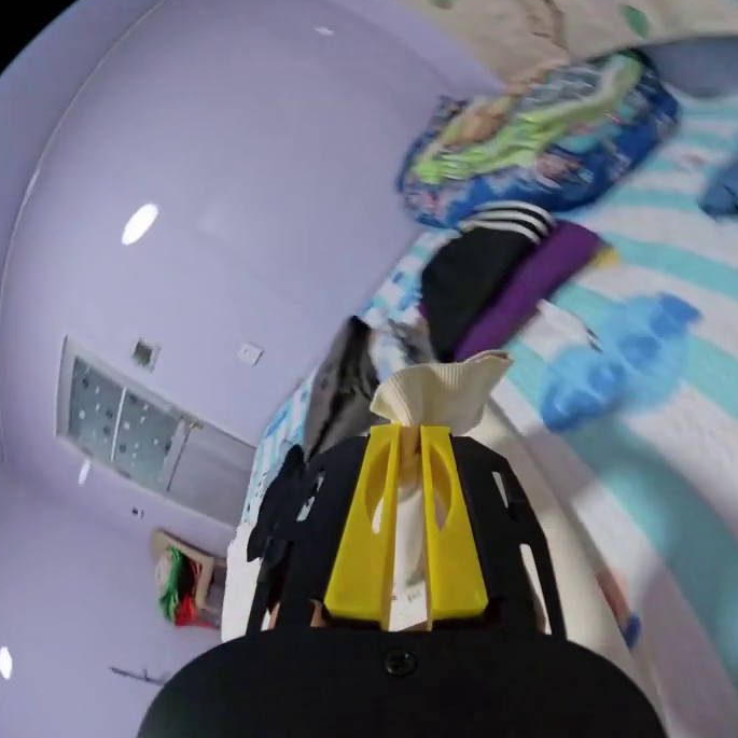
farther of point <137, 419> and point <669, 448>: point <137, 419>
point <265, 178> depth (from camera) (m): 1.26
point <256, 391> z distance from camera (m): 1.68
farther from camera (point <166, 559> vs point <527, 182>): point <166, 559>
